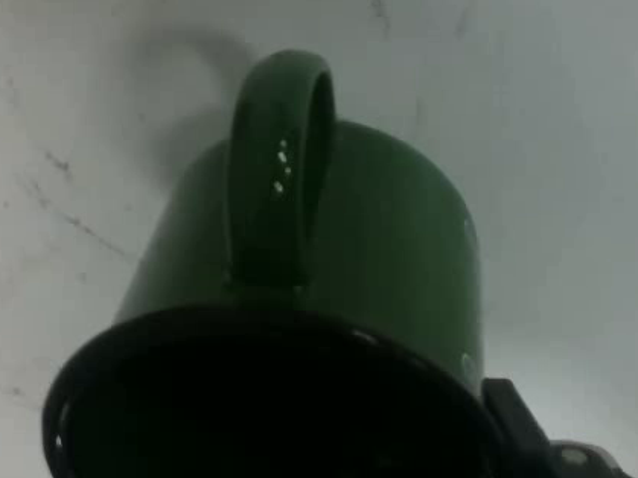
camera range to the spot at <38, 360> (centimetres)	29.0
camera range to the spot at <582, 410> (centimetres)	27.0
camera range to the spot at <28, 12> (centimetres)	23.3
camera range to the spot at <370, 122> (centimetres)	23.4
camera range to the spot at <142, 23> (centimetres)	23.0
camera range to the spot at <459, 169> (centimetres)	23.7
